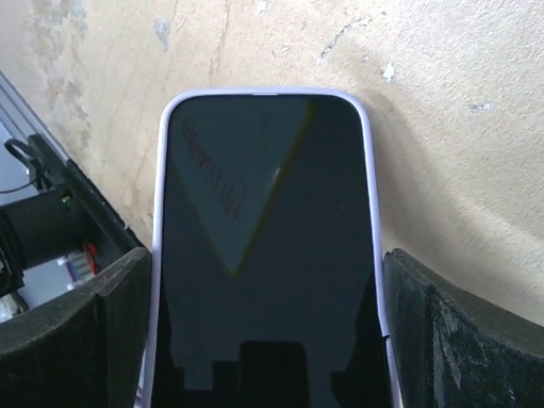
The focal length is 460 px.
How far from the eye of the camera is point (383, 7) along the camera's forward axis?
165 mm

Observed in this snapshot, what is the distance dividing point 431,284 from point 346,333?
4.2 cm

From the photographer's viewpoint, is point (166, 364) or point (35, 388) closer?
point (35, 388)

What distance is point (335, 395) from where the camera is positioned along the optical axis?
0.448 feet

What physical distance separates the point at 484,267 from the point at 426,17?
0.299ft

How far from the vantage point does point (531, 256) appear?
0.155 meters

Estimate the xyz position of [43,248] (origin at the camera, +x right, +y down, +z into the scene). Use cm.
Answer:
(-20.0, 3.9, 40.2)

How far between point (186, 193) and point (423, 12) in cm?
10.1

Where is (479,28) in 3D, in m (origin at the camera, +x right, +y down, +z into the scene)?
(0.065, -0.055, 0.145)

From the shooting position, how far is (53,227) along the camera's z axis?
16.03 inches

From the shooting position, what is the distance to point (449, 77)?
0.157m

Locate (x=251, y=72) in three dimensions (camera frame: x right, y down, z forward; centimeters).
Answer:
(-1.0, -6.3, 22.5)

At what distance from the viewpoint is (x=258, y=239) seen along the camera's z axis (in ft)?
0.495

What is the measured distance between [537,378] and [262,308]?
0.092 metres

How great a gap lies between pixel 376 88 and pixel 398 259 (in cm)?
7.6

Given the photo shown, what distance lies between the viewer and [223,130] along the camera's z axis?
6.43 inches

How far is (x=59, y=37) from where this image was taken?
37.0 centimetres

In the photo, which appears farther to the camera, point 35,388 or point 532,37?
point 532,37

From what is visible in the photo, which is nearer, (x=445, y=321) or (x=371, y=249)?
(x=445, y=321)

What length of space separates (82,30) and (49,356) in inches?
12.55

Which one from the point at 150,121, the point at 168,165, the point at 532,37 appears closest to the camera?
the point at 532,37

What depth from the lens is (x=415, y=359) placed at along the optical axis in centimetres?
11.3

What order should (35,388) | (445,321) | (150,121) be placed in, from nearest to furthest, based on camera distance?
(35,388)
(445,321)
(150,121)
